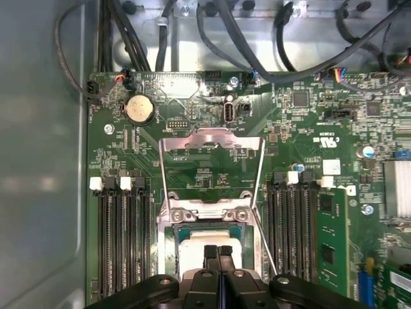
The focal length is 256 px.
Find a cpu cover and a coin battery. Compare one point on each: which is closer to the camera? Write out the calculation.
Cpu cover: pixel (212, 137), depth ≈ 14.4 cm
Coin battery: pixel (138, 109), depth ≈ 18.6 cm
Comparison: 14.4 < 18.6
Answer: cpu cover
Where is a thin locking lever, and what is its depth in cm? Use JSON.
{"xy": [264, 243], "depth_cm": 18.7}
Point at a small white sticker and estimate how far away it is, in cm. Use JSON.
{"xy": [330, 166], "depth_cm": 19.4}
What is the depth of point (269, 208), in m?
0.189
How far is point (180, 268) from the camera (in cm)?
18.0
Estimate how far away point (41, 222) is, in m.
0.138
